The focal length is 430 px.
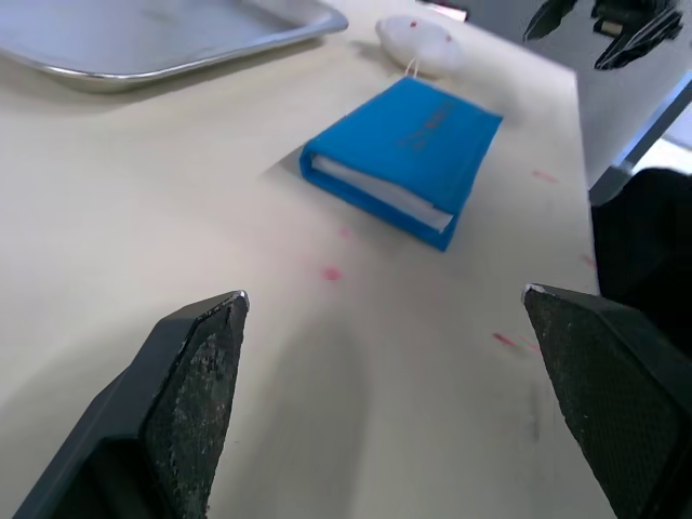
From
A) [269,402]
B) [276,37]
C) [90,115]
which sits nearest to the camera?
[269,402]

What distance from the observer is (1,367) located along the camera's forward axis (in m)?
0.111

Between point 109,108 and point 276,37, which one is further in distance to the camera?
point 276,37

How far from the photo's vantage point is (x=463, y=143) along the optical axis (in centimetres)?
26.0

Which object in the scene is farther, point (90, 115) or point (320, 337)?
point (90, 115)

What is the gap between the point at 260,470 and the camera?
112mm

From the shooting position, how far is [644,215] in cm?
82.3

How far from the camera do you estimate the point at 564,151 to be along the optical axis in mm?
374

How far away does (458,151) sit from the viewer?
0.814ft

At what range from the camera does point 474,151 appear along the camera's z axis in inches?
10.03

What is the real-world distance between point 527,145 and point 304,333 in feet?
0.964

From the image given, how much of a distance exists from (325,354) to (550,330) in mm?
76

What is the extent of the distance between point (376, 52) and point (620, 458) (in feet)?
1.380

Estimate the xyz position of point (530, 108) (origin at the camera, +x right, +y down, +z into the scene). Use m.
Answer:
(0.190, -0.156, 0.437)

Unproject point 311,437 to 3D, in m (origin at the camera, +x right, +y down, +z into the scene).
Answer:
(-0.010, 0.052, 0.123)

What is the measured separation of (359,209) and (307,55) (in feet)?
0.656

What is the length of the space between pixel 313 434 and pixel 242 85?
0.226 metres

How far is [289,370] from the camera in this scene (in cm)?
13.6

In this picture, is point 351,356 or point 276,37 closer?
point 351,356

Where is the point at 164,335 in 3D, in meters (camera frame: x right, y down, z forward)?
(-0.030, 0.013, 0.071)

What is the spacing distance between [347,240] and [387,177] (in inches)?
1.43

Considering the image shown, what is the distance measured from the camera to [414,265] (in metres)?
0.197

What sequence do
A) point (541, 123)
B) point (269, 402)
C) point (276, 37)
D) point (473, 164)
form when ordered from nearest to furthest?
1. point (269, 402)
2. point (473, 164)
3. point (276, 37)
4. point (541, 123)
